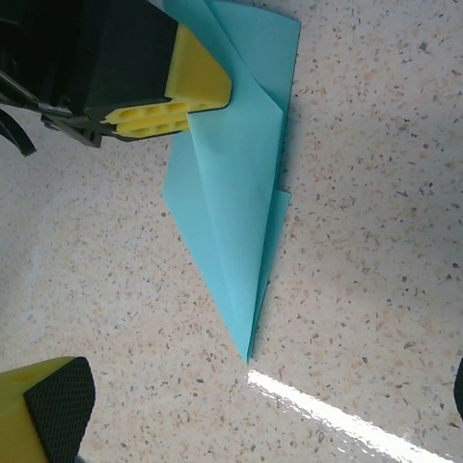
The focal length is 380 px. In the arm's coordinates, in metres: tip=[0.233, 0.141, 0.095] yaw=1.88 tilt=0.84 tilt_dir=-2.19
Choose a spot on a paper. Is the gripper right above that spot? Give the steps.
Paper: at (223, 164)
Going straight down, the gripper lands at: (385, 344)
Error right in the image ≈ -0.071 m
Error up in the image ≈ 0.089 m
Image right, in the arm's axes = (cos(yaw), sin(yaw)) = (cos(1.88), sin(1.88)) = (-0.304, 0.953)
Image up, in the arm's axes = (-sin(yaw), cos(yaw)) = (-0.953, -0.304)
Move = error right × image right + error up × image up = -0.071 × (-0.304, 0.953) + 0.089 × (-0.953, -0.304) = (-0.063, -0.095) m
New position = tip + move = (0.233, 0.141) + (-0.063, -0.095) = (0.170, 0.046) m
Distance to move = √((-0.063)² + (-0.095)²) = 0.114 m
Lined up (within 0.02 m)? 0.114 ≥ 0.02, so no
